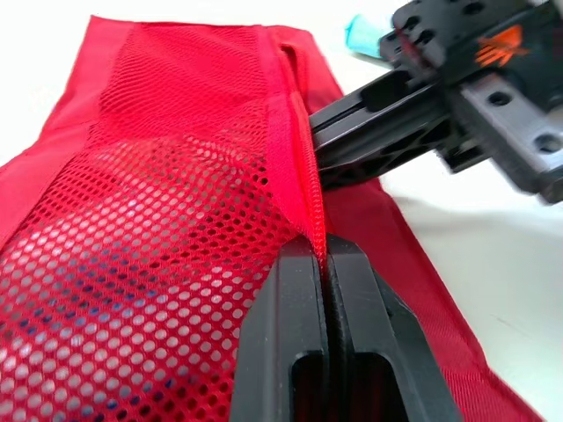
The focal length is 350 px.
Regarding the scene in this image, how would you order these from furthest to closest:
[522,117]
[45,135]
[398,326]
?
1. [45,135]
2. [522,117]
3. [398,326]

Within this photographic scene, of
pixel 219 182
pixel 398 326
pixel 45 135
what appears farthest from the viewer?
pixel 45 135

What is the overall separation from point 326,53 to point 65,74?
0.612 feet

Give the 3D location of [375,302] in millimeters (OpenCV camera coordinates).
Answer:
(17, 16, 63)

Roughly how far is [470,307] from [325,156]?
0.079 metres

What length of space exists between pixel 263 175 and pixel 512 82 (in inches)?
3.29

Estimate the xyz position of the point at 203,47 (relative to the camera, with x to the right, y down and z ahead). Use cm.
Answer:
(-5.1, -10.7, 21.6)

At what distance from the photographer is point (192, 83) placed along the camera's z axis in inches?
7.60

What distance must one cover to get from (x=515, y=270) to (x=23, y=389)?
175 mm

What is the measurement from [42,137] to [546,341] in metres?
0.247

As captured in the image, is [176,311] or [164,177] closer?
[176,311]

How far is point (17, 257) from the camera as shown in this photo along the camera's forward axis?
0.115 meters

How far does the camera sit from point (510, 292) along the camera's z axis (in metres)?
0.135

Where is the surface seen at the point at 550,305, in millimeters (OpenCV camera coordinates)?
(103, 35, 131)

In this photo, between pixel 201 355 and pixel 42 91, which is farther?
pixel 42 91

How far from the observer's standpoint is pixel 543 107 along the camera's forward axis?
0.344 feet

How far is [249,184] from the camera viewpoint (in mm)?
125

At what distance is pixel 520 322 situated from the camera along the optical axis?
12.7 centimetres

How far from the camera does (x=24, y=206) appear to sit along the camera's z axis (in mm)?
135

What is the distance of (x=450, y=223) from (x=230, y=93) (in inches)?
5.13

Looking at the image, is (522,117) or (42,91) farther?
(42,91)

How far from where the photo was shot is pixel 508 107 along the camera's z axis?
9.6cm

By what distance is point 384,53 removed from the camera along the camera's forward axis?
5.82 inches
